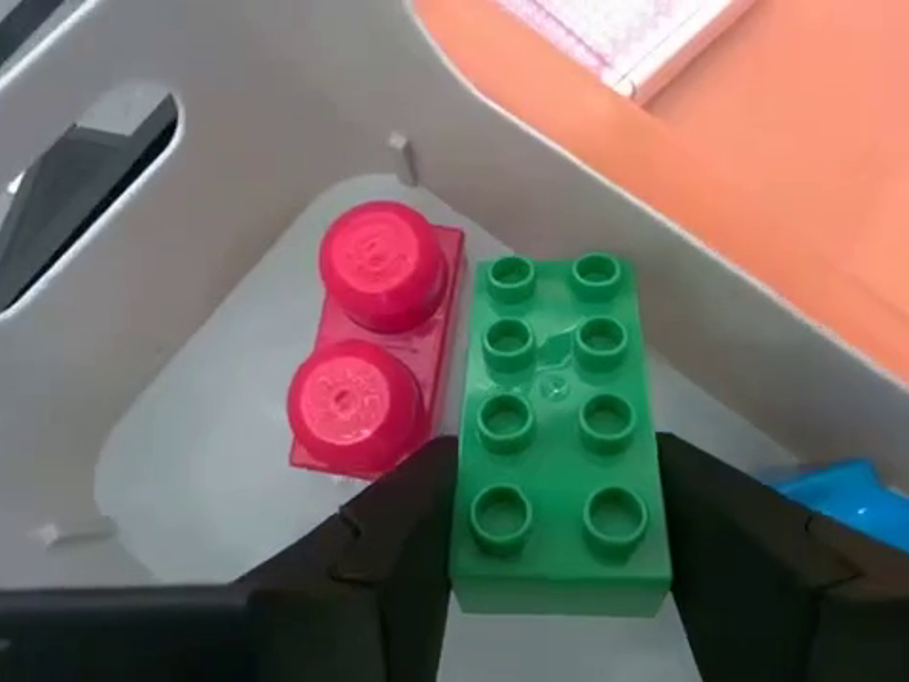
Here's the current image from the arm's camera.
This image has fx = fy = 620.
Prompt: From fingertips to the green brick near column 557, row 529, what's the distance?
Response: 2.4 cm

